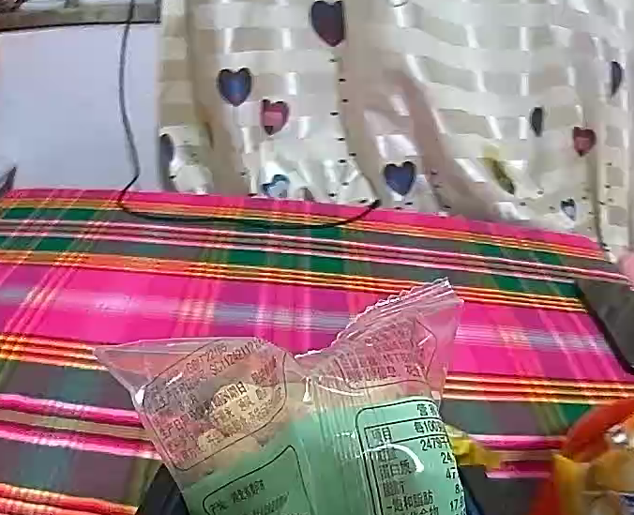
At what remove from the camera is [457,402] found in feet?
1.266

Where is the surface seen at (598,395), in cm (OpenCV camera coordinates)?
(22.4, 10.4, 40.9)

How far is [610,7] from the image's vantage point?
0.688m

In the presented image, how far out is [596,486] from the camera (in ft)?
0.759

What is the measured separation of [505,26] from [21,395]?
0.680 m

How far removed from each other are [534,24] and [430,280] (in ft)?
1.296

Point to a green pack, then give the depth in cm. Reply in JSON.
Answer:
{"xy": [309, 500], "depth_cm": 9.2}

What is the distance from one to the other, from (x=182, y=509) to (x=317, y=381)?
3.5 cm

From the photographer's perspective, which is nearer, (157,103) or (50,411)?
(50,411)

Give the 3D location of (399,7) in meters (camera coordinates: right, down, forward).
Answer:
(0.093, -0.291, 0.620)

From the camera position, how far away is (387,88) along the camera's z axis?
686 mm

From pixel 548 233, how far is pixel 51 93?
724mm

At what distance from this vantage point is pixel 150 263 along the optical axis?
1.702ft

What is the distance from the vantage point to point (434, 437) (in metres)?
0.100

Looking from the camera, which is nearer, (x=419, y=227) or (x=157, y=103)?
(x=419, y=227)

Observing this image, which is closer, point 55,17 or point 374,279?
point 374,279

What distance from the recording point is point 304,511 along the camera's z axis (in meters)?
0.092

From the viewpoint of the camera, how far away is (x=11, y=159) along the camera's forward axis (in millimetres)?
809
